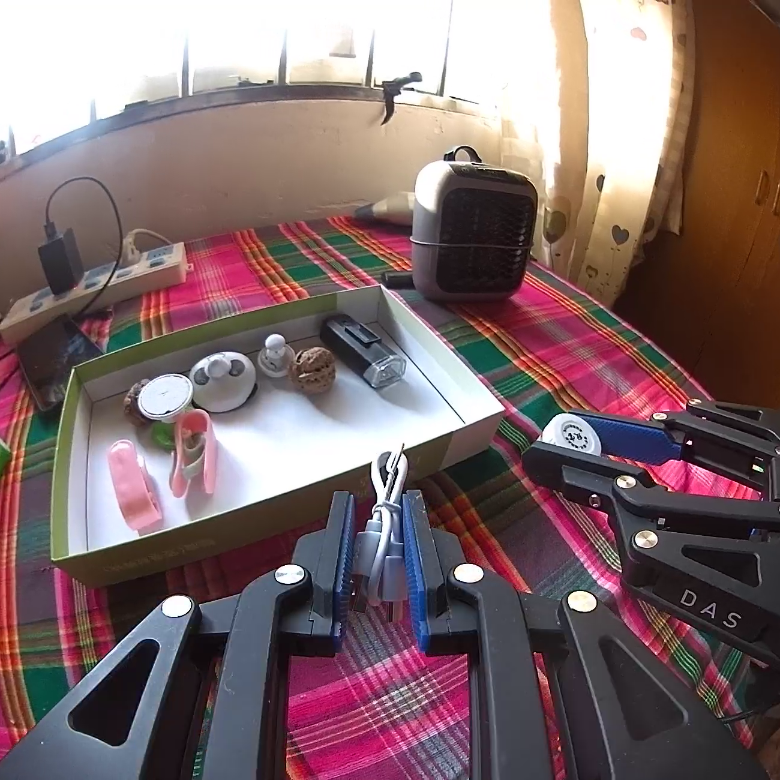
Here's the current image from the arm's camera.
Do you know how wide the walnut seen at [314, 366] is? roughly 0.029 m
If you stretched a string from the walnut seen at [314, 366] straight to the box seen at [291, 448], how long would it be? roughly 0.051 m
How far is the box seen at [291, 448] from where the picture was taken? roughly 0.206 m
